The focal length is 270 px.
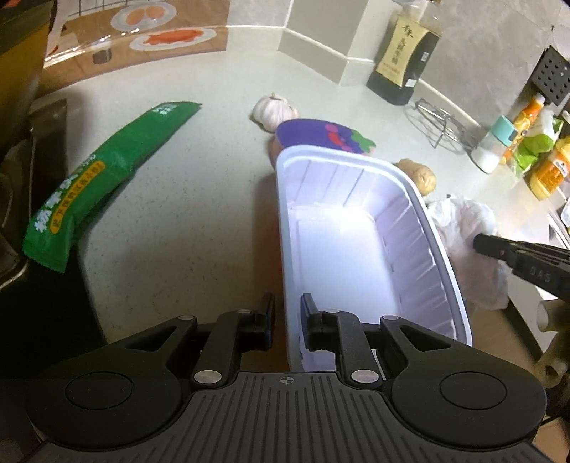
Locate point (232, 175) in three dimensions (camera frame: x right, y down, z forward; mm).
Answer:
(-48, -55, 232)

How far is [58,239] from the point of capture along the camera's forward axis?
0.418 ft

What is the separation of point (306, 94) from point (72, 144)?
0.331 metres

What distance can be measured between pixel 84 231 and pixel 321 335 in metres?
0.186

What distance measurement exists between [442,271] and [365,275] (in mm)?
63

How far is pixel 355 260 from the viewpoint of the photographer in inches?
8.26

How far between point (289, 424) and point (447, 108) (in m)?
0.604

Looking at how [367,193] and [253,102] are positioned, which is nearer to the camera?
[367,193]

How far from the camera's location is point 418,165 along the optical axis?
263 millimetres

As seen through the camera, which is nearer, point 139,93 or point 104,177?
point 104,177

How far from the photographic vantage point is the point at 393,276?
0.205 meters

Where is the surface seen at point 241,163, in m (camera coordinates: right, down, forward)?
(-0.041, -0.069, 0.244)

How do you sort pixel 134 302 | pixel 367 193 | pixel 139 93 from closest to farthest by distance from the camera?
pixel 134 302 < pixel 367 193 < pixel 139 93

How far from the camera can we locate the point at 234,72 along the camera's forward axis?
36.8cm

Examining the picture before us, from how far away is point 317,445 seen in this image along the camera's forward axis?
0.127 ft

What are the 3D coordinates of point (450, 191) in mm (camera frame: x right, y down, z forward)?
(229, -63, 316)

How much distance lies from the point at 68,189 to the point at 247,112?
0.225 metres

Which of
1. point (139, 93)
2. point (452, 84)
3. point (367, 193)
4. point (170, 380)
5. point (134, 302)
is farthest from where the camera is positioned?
point (452, 84)

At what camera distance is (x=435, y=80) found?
0.446 metres

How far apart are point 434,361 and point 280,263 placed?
0.462 feet

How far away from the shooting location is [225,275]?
17.8 centimetres

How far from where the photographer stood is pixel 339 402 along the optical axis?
51 mm
